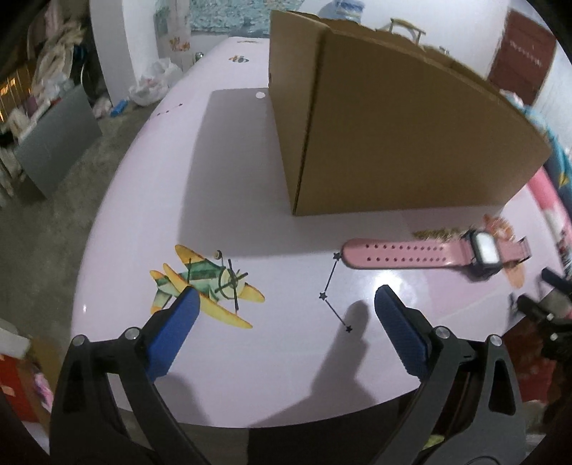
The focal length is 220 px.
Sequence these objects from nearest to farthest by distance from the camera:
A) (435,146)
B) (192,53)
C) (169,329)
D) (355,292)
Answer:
(169,329)
(435,146)
(355,292)
(192,53)

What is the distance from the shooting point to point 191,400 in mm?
85

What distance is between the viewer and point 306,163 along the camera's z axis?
104 mm

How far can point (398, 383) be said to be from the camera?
0.096 m

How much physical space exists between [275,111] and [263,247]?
0.137m

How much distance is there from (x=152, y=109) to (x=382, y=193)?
1481mm

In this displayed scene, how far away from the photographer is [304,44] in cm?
6.6

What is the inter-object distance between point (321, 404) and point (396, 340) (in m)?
0.055

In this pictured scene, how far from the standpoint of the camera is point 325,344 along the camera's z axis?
108mm

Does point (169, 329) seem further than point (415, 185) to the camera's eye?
No

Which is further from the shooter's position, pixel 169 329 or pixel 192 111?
pixel 192 111

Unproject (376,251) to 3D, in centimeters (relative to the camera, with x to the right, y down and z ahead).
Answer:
(5.9, 1.3, 13.6)

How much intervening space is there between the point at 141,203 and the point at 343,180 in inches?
5.77

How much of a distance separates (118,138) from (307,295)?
1.361 metres

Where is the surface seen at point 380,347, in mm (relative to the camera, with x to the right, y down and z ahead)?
(55, 68, 108)

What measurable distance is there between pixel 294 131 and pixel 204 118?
14.3 centimetres

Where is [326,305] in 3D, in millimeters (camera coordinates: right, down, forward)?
(23, 42, 120)

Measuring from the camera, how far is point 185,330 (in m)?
0.089

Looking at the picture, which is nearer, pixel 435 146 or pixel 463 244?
pixel 435 146

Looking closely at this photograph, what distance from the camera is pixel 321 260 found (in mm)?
133

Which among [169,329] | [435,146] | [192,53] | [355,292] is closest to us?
[169,329]

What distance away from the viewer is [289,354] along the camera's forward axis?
0.104 metres

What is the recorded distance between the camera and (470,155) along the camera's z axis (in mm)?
99
